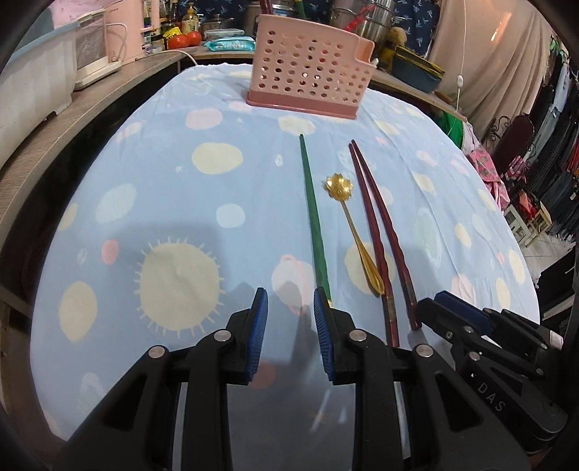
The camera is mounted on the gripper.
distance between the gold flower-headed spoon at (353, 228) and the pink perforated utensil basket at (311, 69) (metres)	0.237
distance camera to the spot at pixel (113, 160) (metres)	0.189
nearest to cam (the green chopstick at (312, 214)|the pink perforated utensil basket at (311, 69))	green chopstick
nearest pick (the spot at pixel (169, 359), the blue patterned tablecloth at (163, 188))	spot at pixel (169, 359)
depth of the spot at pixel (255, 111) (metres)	0.276
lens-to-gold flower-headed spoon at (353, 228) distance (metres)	0.189
